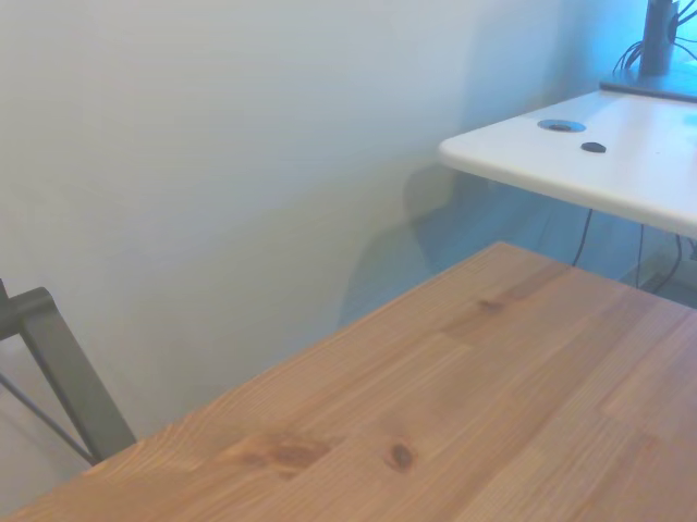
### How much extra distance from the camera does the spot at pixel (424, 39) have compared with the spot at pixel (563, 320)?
Close to 15.1 inches.

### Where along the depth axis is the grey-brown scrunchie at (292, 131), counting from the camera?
I'd need a view that shows the grey-brown scrunchie, and this one doesn't.

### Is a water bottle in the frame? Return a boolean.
false

